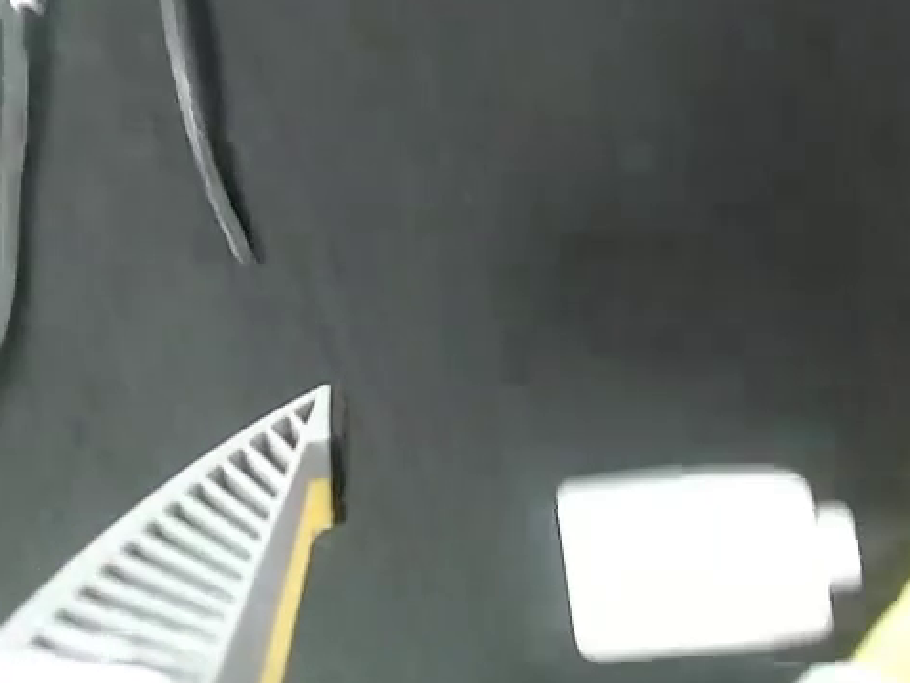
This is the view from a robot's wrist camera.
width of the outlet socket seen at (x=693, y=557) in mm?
It measures about 38 mm.

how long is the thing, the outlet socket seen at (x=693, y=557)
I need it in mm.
I make the outlet socket seen at (x=693, y=557) about 62 mm.

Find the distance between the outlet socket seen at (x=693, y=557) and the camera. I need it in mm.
Maybe 188 mm.

